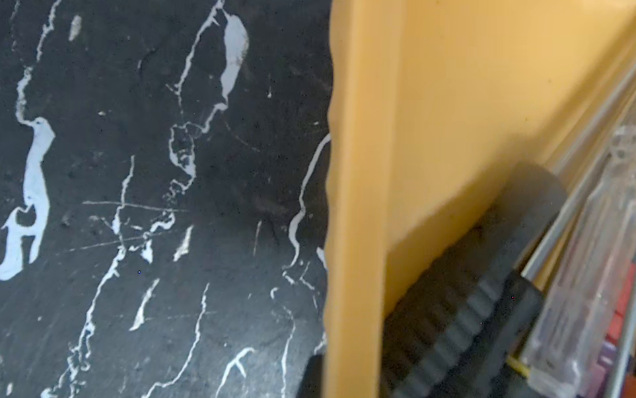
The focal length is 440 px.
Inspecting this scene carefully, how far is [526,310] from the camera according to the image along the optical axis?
0.394 feet

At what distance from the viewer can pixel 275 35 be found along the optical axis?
150mm

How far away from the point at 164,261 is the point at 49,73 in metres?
0.072

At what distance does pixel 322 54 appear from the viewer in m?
0.151

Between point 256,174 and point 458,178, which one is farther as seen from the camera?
point 256,174

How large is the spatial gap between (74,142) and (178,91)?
3.8 cm

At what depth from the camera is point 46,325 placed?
165 millimetres

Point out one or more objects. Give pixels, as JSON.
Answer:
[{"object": "storage box", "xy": [354, 152]}]

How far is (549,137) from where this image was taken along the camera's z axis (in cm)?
13.2

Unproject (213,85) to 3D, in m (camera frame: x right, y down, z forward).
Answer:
(-0.036, -0.037, 0.153)

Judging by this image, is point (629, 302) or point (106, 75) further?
point (106, 75)

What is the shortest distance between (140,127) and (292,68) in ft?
0.182

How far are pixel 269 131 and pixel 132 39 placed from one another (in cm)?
5.5

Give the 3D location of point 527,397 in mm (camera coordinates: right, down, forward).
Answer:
(55, 47, 119)

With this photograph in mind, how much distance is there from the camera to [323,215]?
0.158m

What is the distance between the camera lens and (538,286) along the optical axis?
0.127 m

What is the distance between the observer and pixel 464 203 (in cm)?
13.3
